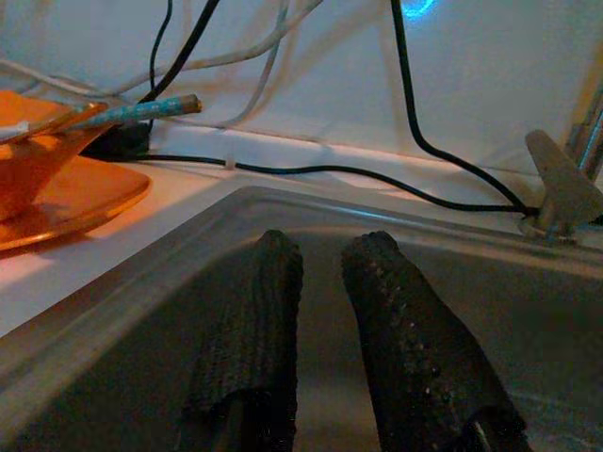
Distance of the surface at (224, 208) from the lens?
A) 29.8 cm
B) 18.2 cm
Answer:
A
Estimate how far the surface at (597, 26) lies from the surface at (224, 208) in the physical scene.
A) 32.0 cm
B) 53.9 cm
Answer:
A
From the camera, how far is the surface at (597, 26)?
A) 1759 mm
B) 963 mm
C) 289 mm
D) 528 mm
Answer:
C
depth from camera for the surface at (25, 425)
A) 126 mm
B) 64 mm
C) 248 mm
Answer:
A
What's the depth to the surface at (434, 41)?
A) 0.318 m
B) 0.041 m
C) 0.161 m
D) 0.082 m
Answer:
A
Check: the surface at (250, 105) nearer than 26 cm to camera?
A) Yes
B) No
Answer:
B
